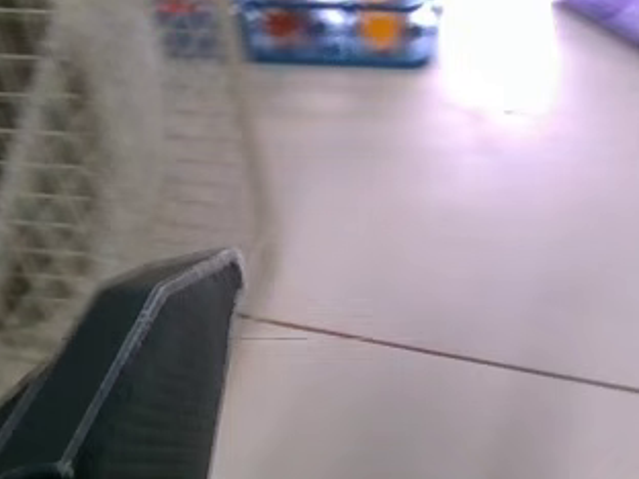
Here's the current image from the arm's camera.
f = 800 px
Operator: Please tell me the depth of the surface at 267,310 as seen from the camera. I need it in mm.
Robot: approximately 399 millimeters
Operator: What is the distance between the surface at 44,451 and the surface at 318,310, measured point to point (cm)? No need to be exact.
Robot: approximately 34 centimeters
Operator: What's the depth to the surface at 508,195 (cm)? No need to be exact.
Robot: approximately 45 centimeters
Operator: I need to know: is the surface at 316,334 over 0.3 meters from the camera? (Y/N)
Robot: Y
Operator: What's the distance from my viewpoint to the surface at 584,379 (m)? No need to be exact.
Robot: approximately 0.35 meters
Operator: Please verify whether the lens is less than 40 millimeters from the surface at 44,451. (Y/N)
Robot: N
